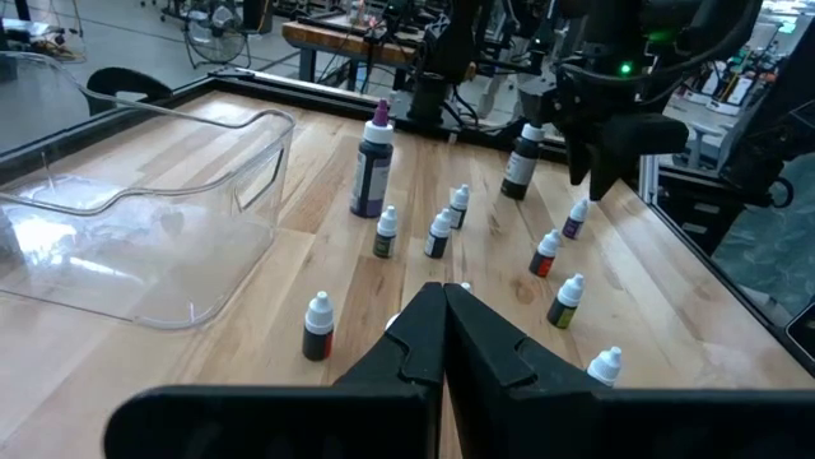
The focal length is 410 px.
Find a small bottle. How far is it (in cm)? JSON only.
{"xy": [564, 305], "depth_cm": 33.1}
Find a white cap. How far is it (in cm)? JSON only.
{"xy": [321, 306], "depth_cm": 25.0}
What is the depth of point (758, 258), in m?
1.381
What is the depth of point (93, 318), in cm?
25.8
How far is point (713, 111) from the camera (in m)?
2.899
